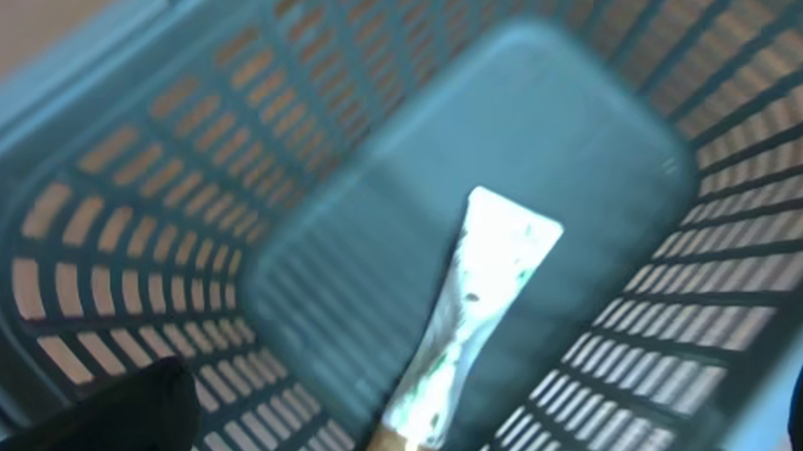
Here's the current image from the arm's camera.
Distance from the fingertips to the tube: 34 cm.
